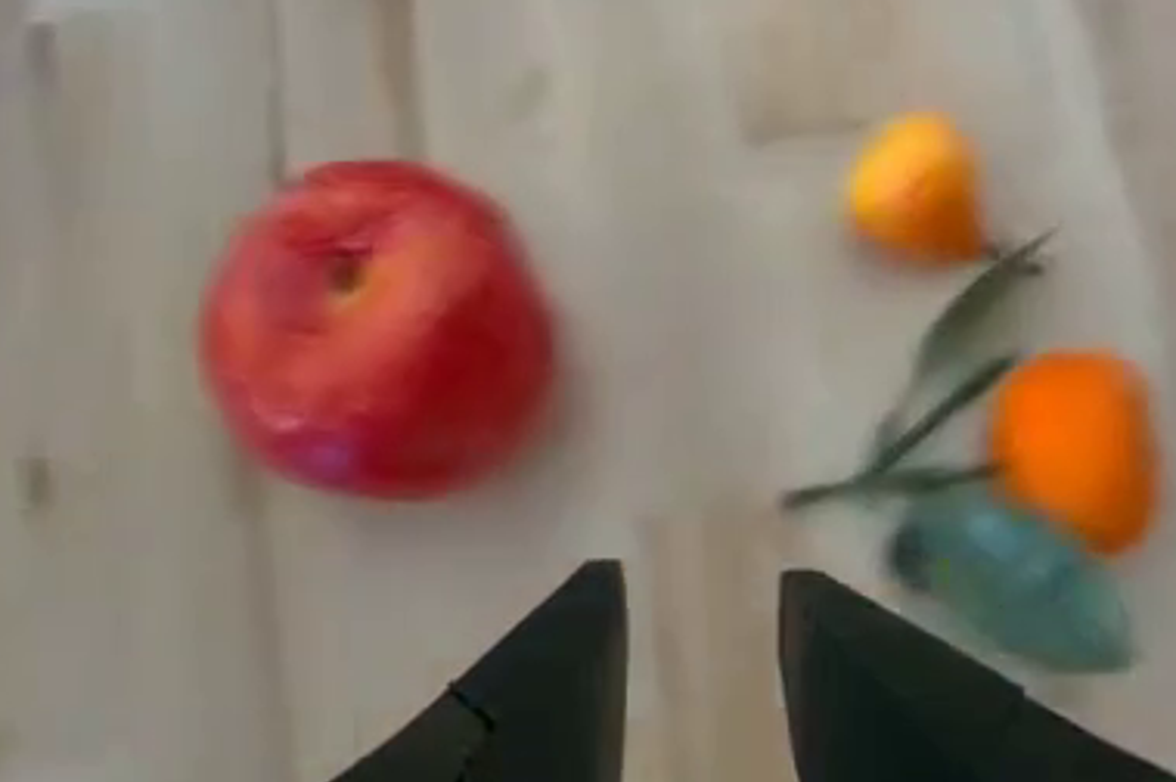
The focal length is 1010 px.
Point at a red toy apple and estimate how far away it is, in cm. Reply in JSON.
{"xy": [373, 330], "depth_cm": 20.2}
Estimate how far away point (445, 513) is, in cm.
26.5
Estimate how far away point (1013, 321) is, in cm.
24.7
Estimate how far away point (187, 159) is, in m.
0.303
